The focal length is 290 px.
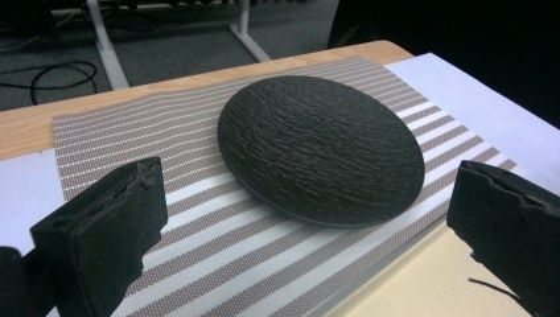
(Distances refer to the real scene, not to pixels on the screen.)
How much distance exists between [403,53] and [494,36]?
532 mm

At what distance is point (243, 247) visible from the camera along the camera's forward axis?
0.220 m

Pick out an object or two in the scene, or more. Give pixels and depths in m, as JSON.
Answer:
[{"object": "plate", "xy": [321, 143], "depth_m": 0.303}]

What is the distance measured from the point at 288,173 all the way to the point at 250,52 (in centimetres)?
153.1

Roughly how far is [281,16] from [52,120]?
81.38 inches

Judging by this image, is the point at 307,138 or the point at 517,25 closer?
the point at 307,138

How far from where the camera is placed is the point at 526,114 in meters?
0.433

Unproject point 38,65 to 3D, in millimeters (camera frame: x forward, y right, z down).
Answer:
(1303, -1105, -429)

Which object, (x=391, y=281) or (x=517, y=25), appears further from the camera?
(x=517, y=25)

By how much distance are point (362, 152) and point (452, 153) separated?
0.125m

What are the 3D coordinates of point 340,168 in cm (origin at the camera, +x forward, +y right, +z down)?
(28.3, 5.9, 0.9)

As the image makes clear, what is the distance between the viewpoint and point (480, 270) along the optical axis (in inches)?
9.39

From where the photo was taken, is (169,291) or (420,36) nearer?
(169,291)

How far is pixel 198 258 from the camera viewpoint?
8.30 inches

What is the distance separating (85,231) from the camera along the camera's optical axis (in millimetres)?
56

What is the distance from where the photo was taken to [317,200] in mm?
246

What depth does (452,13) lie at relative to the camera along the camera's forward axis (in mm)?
947

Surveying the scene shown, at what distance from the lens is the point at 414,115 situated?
383mm
